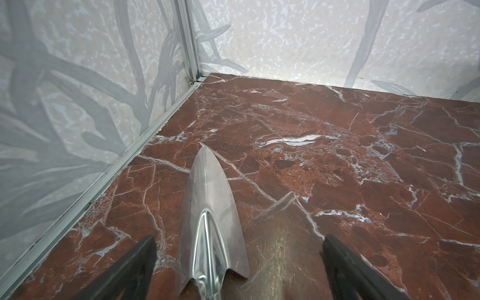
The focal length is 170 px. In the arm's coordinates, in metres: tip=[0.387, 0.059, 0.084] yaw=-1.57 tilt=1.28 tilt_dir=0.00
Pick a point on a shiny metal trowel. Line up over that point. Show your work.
Shiny metal trowel: at (212, 251)
Where the gripper would land: (239, 275)
Error right in the picture ≈ -0.022 m
Error up in the picture ≈ 0.013 m
Picture right, in the arm's axes = (cos(yaw), sin(yaw)) = (cos(-1.57), sin(-1.57)) = (0.001, -1.000)
Picture up, in the arm's axes = (-sin(yaw), cos(yaw)) = (1.000, 0.001)
Move = error right * picture right + error up * picture up = -0.022 * (0.001, -1.000) + 0.013 * (1.000, 0.001) = (0.013, 0.022) m
Goal = tip + move = (0.387, 0.059) + (0.013, 0.022) = (0.400, 0.081) m
Distance to move = sqrt(0.013^2 + 0.022^2) = 0.026 m
Lined up before the move (within 0.02 m)? 0.026 >= 0.02, so no
